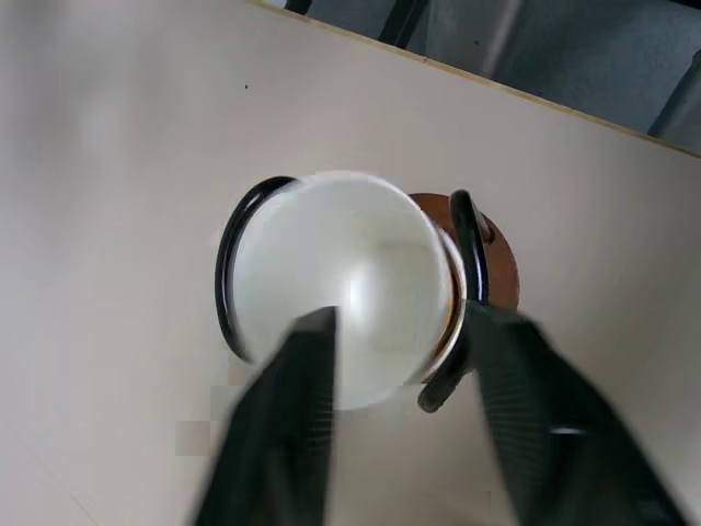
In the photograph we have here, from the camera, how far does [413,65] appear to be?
0.759ft

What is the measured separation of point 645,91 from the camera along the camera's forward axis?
77.6 centimetres

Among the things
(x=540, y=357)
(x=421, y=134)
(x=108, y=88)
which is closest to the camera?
(x=540, y=357)

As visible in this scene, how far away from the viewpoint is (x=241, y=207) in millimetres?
141

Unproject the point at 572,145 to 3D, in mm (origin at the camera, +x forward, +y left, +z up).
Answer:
(208, -108, 58)

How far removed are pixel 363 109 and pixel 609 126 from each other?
12.4cm

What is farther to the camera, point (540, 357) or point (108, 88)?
point (108, 88)

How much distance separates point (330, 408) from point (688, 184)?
202mm

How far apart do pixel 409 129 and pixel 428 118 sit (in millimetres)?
12

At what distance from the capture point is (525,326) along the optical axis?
0.273 feet

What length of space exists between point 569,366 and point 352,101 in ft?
0.662

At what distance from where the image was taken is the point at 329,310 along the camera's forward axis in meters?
0.095

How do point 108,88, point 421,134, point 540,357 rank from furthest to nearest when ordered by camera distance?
1. point 108,88
2. point 421,134
3. point 540,357

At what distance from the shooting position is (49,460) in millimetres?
319

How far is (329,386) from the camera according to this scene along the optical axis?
0.082m

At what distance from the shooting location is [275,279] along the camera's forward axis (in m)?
0.146

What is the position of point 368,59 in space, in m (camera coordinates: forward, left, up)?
(0.239, -0.010, 0.114)

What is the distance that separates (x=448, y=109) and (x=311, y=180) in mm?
123

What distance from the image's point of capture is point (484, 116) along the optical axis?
0.719 feet

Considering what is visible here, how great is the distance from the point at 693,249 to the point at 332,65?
20.3cm

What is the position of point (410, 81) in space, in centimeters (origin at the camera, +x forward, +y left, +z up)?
(23.1, -3.2, 9.9)

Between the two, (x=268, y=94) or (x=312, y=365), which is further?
(x=268, y=94)
